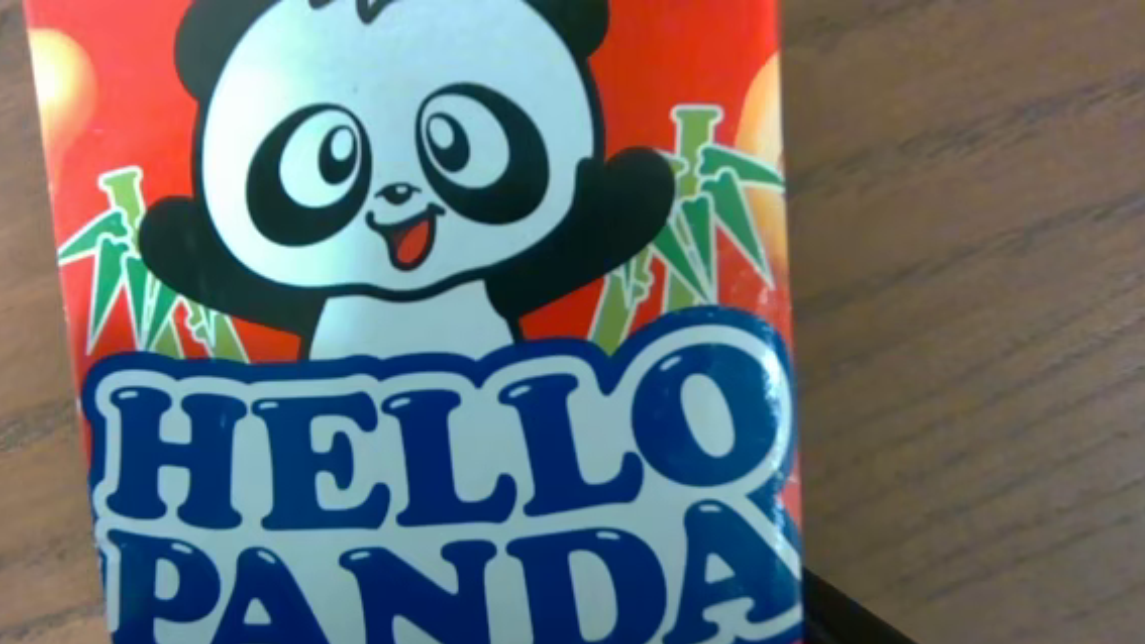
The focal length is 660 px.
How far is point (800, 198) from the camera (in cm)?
9.5
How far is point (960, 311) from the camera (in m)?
0.10
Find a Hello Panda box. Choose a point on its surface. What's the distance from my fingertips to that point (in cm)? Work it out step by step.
Where the fingertips would meet: at (499, 601), depth ≈ 9.5 cm
Hello Panda box: at (419, 204), depth ≈ 5.7 cm
Forward = object depth - fingertip depth = 5.7 - 9.5 = -3.8 cm
Right of the fingertips ≈ -0.7 cm
Down from the fingertips ≈ -4.8 cm
Distance = sqrt(forward^2 + right^2 + down^2) = sqrt((-3.8)^2 + (-0.7)^2 + (-4.8)^2) = 6.2 cm
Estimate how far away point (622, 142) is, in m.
0.06
